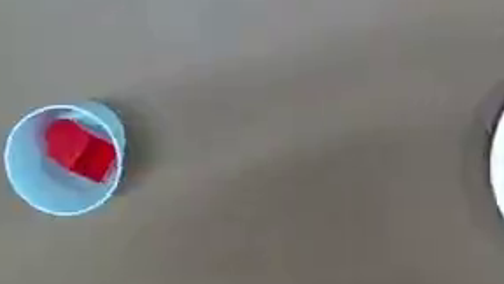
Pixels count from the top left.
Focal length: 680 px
The true width of the small light-blue plastic cup located at (44,186) is 7.9 cm.
